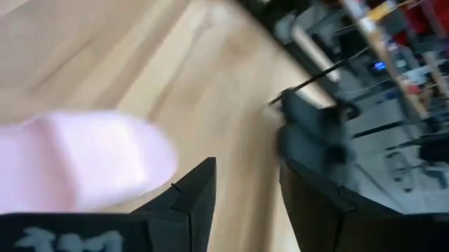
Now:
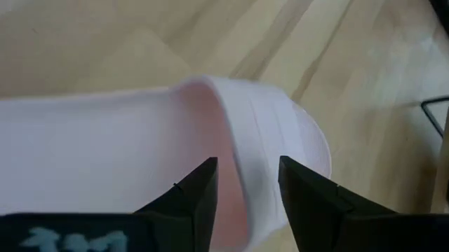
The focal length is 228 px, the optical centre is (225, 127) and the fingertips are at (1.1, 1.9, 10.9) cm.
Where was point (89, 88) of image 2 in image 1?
out of view
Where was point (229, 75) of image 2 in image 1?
[89, 106]
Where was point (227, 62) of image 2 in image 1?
[90, 93]
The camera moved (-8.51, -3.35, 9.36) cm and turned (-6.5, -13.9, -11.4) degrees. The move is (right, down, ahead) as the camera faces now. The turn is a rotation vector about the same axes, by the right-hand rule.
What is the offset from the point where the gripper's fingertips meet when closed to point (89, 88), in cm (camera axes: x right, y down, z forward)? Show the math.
Same point in image 1: out of view, so can't triangulate
Estimated depth ≈ 13.7 cm
Right of the camera = (x - centre x) · depth / focal length = (89 - 225) · 13.7 / 228 = -8.2 cm
Down from the camera = (y - centre y) · depth / focal length = (88 - 127) · 13.7 / 228 = -2.3 cm
From the fingertips = (right, down, depth) - fingertips = (-8.2, -2.3, 13.7) - (1.1, 1.9, 10.9) = (-9.3, -4.2, 2.8) cm
If I closed now, would that point be between the fingertips? no
